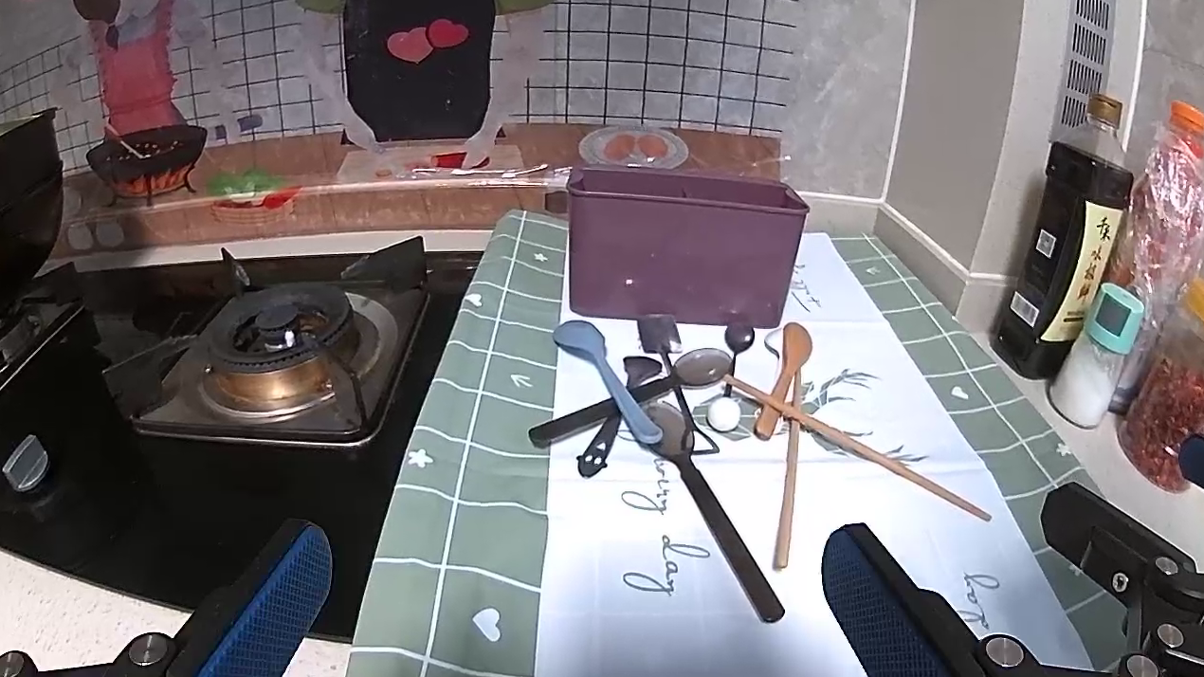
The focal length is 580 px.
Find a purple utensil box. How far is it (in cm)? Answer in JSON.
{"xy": [695, 247], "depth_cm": 43.7}
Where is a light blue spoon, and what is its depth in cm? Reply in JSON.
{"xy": [574, 337], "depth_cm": 44.0}
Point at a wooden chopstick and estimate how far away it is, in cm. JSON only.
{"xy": [785, 410], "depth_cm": 36.4}
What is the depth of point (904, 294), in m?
0.510
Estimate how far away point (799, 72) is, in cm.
55.2
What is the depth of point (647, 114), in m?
0.583
